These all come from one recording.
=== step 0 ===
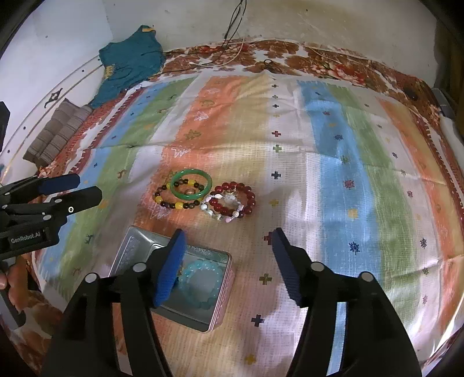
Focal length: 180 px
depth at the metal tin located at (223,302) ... 164 millimeters
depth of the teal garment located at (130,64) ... 654 millimeters
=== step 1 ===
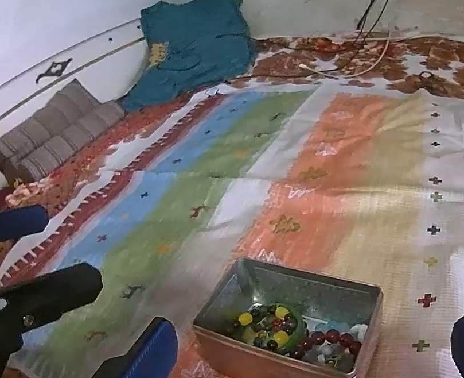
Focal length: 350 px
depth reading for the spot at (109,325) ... 372 millimeters
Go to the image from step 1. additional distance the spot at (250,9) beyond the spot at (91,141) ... 315 millimeters
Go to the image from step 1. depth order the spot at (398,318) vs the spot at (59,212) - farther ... the spot at (59,212)
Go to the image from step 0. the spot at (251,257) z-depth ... 232 millimeters
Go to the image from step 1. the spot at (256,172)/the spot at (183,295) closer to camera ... the spot at (183,295)
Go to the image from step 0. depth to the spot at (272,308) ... 179 millimeters
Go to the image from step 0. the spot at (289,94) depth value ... 447 millimeters
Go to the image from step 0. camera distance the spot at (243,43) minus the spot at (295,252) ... 598 millimeters
